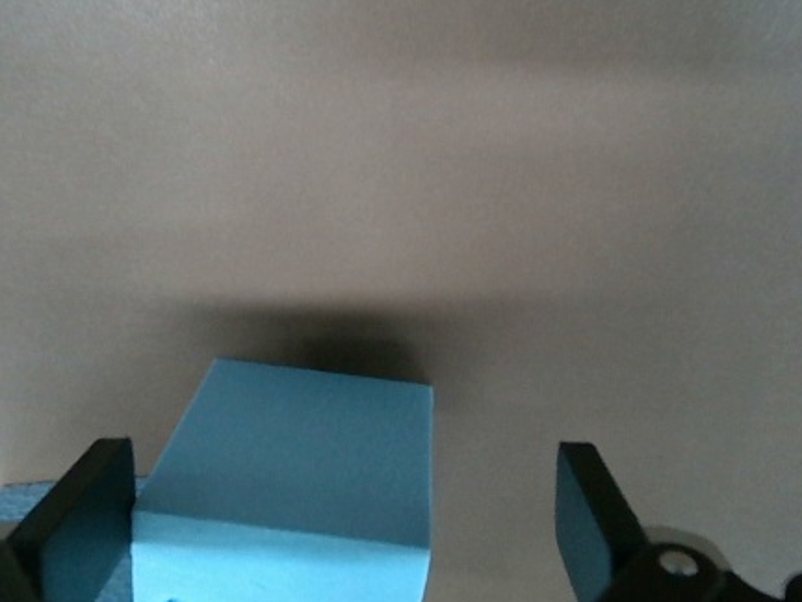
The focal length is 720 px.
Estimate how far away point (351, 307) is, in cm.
18.8
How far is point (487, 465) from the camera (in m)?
0.202
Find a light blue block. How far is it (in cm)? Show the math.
Pixel: (283, 513)
Edges: (139, 503), (430, 508)
Size in pixels = sqrt((430 - 139)**2 + (508 - 503)**2) = 291 px
Physical size ~ 5.9 cm
Depth = focal length * physical size / size in pixels = 720 * 5.9 / 291 = 14.6 cm
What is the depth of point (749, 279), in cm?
17.9
